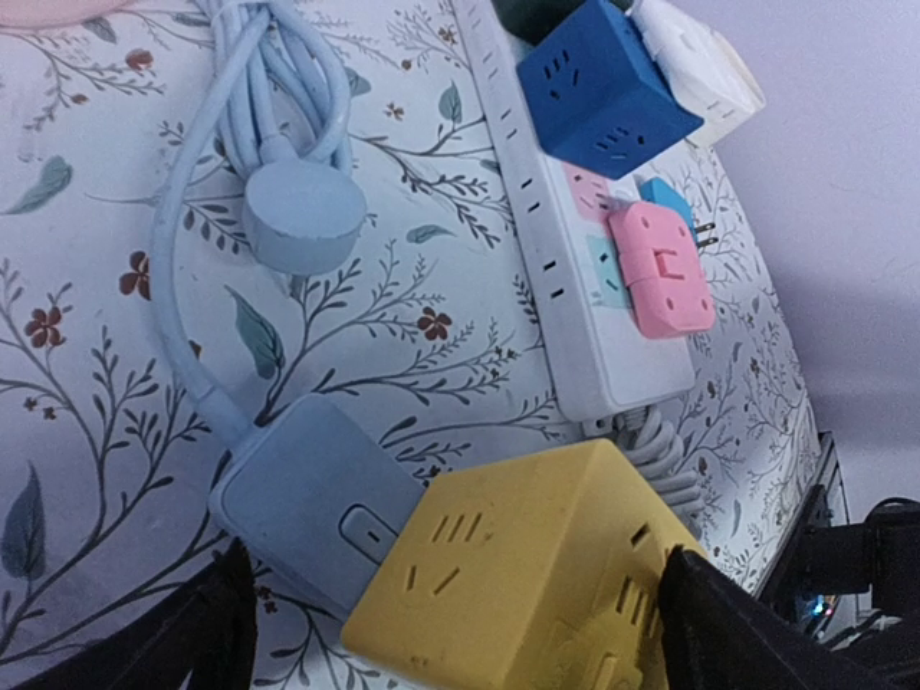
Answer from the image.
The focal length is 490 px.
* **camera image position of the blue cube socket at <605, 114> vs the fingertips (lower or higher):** Higher.
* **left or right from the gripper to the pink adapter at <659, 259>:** Right.
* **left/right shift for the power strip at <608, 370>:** Right: 60 millimeters.
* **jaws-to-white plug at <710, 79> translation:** Right: 107 millimeters, up: 113 millimeters, forward: 137 millimeters.
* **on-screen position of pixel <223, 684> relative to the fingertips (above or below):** Below.
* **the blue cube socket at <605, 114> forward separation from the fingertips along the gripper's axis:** 144 millimeters.
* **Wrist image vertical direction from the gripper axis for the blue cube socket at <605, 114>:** Up.
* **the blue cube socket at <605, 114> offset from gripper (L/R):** Right: 62 millimeters.
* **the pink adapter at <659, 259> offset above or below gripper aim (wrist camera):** Up: 29 millimeters.
